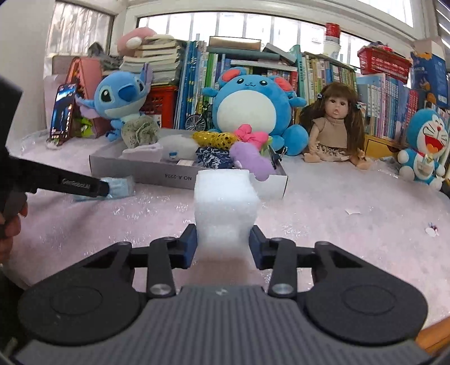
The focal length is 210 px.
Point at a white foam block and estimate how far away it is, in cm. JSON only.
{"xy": [225, 198], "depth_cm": 12.6}
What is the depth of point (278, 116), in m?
0.467
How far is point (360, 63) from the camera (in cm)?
58.8
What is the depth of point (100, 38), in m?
0.633
